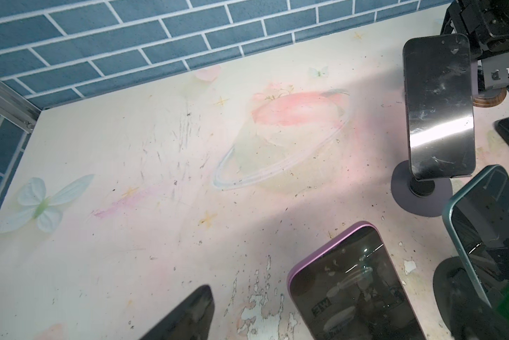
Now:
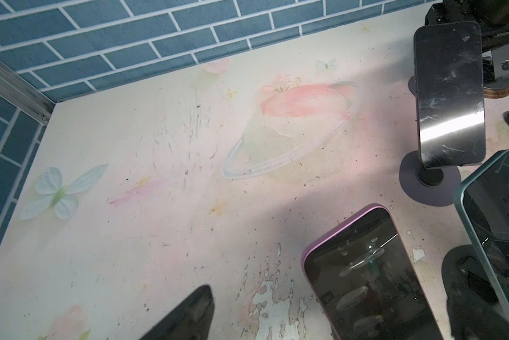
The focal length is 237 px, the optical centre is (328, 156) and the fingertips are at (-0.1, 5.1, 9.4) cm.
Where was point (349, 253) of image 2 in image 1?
[336, 273]
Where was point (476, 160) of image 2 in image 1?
[465, 171]
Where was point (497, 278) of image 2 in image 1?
[486, 289]
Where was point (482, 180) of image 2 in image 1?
[470, 196]
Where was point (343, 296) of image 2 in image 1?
[331, 316]
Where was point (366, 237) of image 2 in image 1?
[353, 256]
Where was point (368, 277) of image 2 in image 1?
[362, 284]
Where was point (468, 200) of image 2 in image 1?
[457, 213]
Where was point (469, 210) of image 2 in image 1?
[459, 222]
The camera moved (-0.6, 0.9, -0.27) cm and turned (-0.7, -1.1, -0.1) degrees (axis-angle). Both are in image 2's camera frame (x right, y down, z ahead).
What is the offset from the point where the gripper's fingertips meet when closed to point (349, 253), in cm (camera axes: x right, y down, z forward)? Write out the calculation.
In image 1: (336, 273)
Lens distortion: small, but non-square pixels can throw off triangulation
Estimated depth: about 16.3 cm
Right of the camera: about 1.4 cm
Down from the camera: about 6.2 cm
From the fingertips = (right, down, depth) - fingertips = (1.4, 6.2, 16.3) - (-0.1, 5.1, 9.4) = (1.5, 1.1, 6.9) cm
Between the fingers? no
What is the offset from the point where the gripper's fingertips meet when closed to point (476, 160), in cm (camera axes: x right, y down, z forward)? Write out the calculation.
In image 1: (465, 171)
Lens distortion: small
With the camera's turn undone = (465, 171) rotated by (0.7, 1.1, 0.1) degrees = (471, 168)
Parallax in y = 168 - 160 = 8 px, too small to triangulate
Estimated depth: about 26.4 cm
Right of the camera = (x - centre x) * depth / focal length = (476 - 328) * 26.4 / 237 = 16.5 cm
Down from the camera = (y - centre y) * depth / focal length = (160 - 156) * 26.4 / 237 = 0.4 cm
From the fingertips = (right, down, depth) - fingertips = (16.5, 0.4, 26.4) - (-0.1, 5.1, 9.4) = (16.6, -4.7, 17.0) cm
Between the fingers? no
